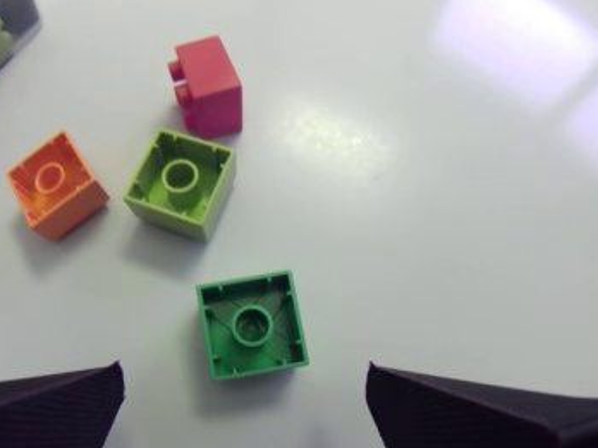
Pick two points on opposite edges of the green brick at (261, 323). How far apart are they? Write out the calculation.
True size ≈ 3.2 cm
Endpoints: (204, 334), (298, 317)
Apparent size = √((298 − 204)² + (334 − 317)²) = 96 px
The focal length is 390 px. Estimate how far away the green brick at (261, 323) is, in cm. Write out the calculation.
Distance from the camera = focal length × true size / apparent size = 390 × 3.2 / 96 = 13.0 cm
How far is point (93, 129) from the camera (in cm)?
16.6
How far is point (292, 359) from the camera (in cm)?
12.9
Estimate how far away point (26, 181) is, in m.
0.143
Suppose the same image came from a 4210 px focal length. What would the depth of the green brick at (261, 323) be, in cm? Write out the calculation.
Distance from the camera = focal length × true size / apparent size = 4210 × 3.2 / 96 = 140.3 cm
